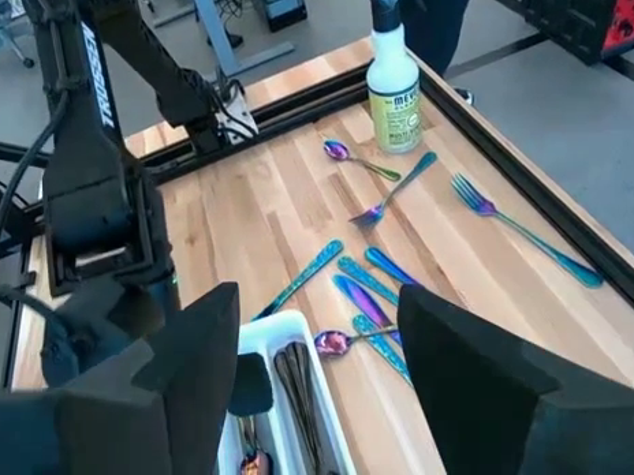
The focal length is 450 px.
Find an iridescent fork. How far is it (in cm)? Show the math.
Location: (476, 201)
Edge pixels: (453, 182), (597, 286)
Apparent span = √((597 - 453)² + (286 - 182)²) = 178 px
True span ≈ 20.6 cm
Depth = focal length × true span / apparent span = 450 × 20.6 / 178 = 52.1 cm
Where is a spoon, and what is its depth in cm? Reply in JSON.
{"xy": [335, 149], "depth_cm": 69.9}
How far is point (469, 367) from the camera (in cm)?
7.4
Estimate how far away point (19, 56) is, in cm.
321.7
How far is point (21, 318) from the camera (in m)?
0.665
